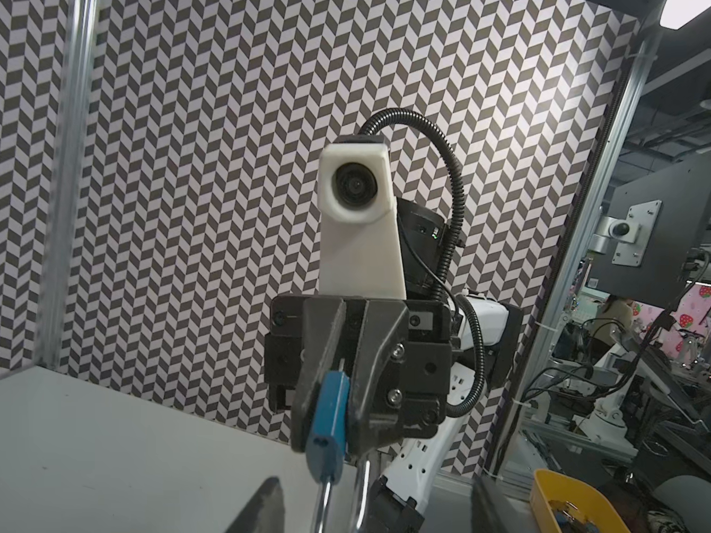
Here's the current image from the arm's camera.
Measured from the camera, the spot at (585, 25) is sixty-six centimetres away.
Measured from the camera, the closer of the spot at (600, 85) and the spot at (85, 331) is the spot at (600, 85).
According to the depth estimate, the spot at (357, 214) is eighteen centimetres from the camera.
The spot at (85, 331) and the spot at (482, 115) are ninety-five centimetres apart.
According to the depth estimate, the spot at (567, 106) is sixty-eight centimetres from the camera.
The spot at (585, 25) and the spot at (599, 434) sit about one hundred eleven centimetres from each other.
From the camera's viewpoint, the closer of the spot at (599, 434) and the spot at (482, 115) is the spot at (482, 115).
